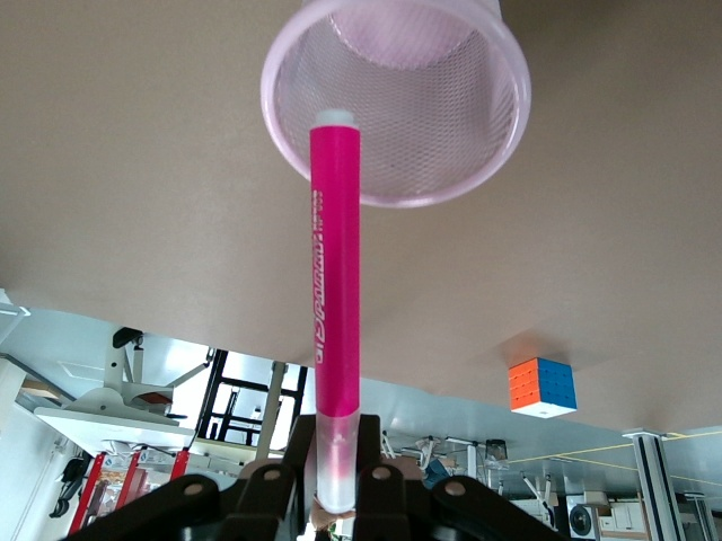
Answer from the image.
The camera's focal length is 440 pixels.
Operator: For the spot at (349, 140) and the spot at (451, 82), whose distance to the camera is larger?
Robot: the spot at (451, 82)
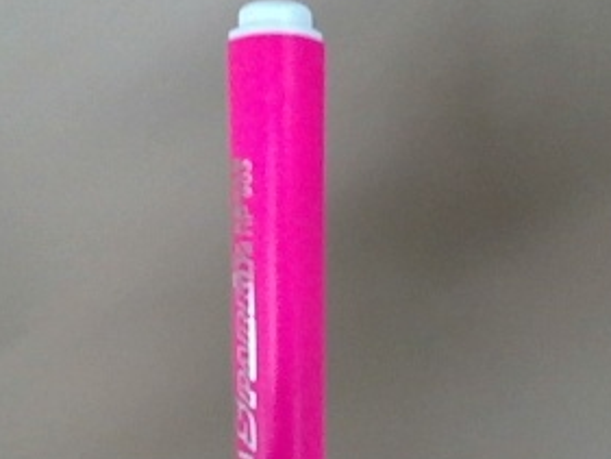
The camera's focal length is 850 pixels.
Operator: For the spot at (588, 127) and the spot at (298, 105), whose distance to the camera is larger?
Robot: the spot at (588, 127)
